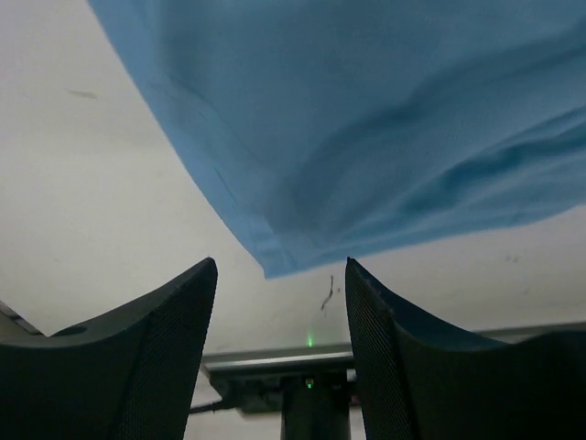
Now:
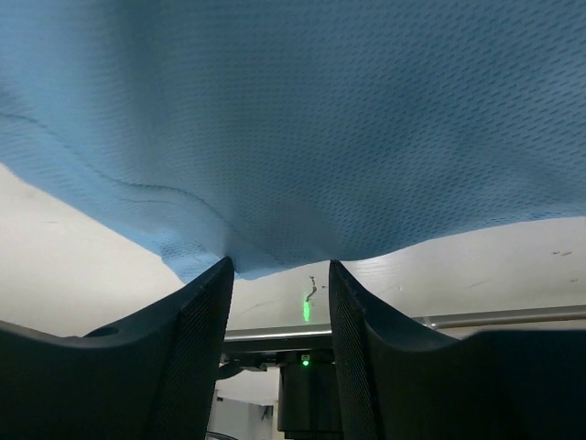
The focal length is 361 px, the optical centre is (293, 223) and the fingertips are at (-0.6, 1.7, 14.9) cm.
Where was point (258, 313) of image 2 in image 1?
[273, 327]
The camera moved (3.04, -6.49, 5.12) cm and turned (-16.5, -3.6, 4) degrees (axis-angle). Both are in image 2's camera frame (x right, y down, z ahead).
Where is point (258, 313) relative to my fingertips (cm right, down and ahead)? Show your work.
In image 1: (273, 327)
Lens distortion: small
Without the rotation = (273, 327) rotated by (16.5, 3.6, -4) degrees = (300, 221)
Shift in y = 221 - 313 = -92 px
Pixels from centre = 221 - 223 = -2 px
Depth = (focal length × move down - pixels from centre × move ahead) / shift = (361 × (-6.49) - (-2) × 5.12) / (-92) = (-2342.89 - (-10.24)) / (-92) = -2332.65 / (-92) = 25.4 cm
Right of the camera = (x - centre x) × depth / focal length = (258 - 293) × 25.4 / 361 = -2.5 cm
Down from the camera = (y - centre y) × depth / focal length = (313 - 223) × 25.4 / 361 = 6.3 cm
Offset = (right, down, depth) - fingertips = (-2.5, 6.3, 25.4) - (-0.6, 1.7, 14.9) = (-1.9, 4.6, 10.5) cm
Would closing now pinch that exact spot? no
